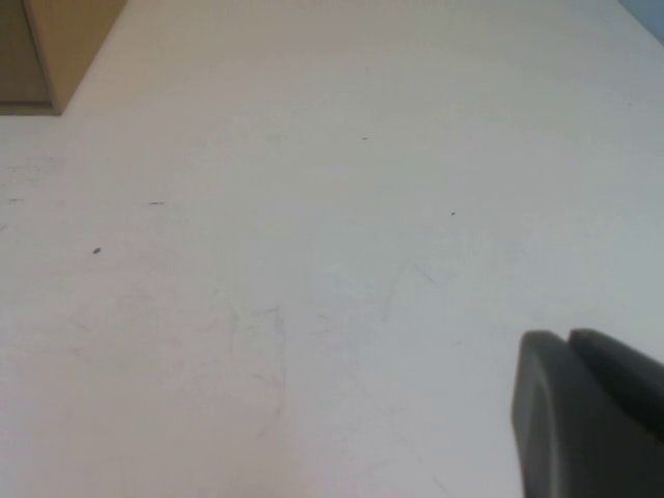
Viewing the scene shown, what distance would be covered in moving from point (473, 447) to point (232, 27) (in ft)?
1.391

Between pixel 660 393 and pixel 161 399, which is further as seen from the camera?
pixel 161 399

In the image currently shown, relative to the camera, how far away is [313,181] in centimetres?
37.7

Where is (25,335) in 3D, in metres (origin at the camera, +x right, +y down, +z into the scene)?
(-0.135, 0.036, 0.286)

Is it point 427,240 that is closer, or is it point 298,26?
point 427,240

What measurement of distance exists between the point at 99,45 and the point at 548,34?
1.217 feet

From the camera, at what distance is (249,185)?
1.224 feet

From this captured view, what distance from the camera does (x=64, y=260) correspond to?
323 mm

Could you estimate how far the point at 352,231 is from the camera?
0.342 metres

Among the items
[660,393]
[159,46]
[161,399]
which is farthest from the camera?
[159,46]

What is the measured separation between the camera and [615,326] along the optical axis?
294 mm

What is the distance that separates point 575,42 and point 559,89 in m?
0.091

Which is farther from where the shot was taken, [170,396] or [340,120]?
[340,120]

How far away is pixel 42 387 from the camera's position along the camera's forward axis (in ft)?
0.869

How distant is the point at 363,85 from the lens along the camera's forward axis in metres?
0.467

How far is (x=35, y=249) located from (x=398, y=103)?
0.259 m

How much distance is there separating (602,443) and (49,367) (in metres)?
0.249

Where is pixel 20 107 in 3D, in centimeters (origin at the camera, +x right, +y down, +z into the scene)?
(-20.2, -10.0, 42.2)

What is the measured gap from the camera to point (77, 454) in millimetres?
242

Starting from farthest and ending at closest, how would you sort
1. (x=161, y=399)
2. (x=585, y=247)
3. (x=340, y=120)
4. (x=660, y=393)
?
(x=340, y=120) > (x=585, y=247) > (x=161, y=399) > (x=660, y=393)

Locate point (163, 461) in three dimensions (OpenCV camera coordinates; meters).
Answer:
(-0.061, 0.078, 0.240)

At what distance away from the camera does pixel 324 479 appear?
23.5cm

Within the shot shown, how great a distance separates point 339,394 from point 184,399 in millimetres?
65
